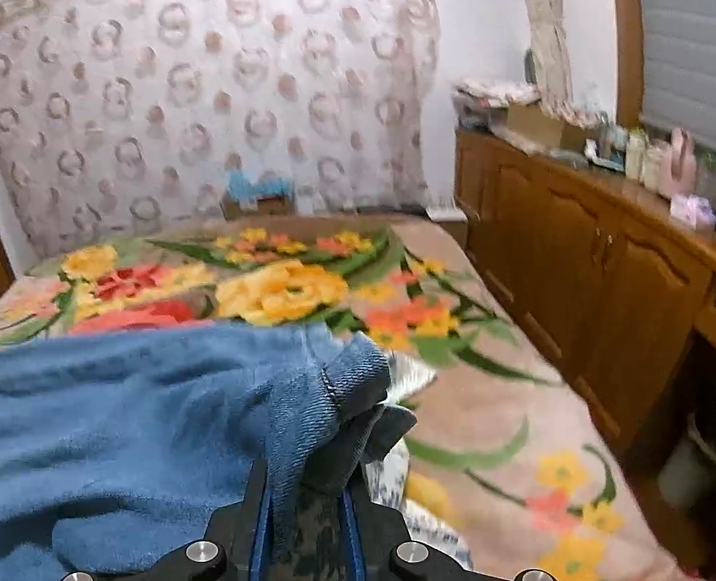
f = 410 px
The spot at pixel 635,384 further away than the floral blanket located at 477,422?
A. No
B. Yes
B
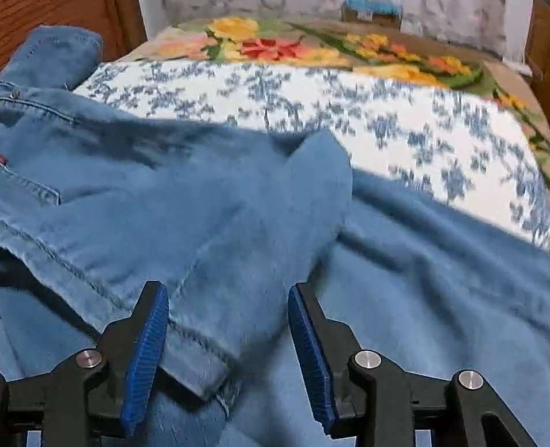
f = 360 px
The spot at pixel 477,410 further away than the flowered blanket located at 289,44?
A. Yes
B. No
B
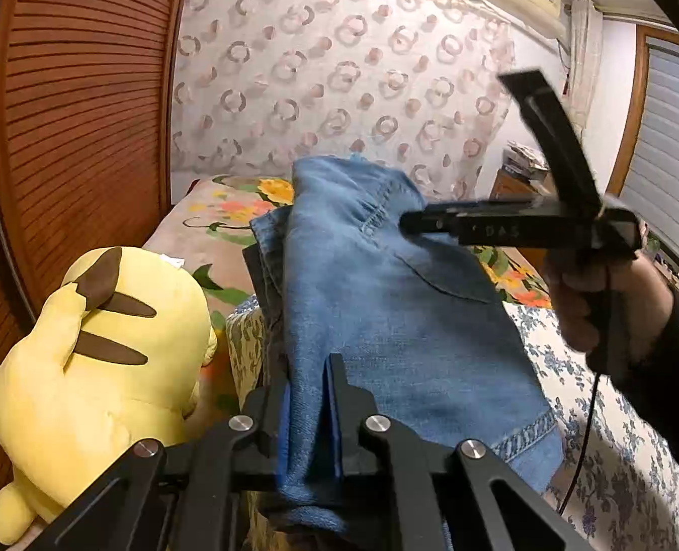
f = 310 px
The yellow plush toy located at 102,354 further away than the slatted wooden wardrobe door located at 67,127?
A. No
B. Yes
A
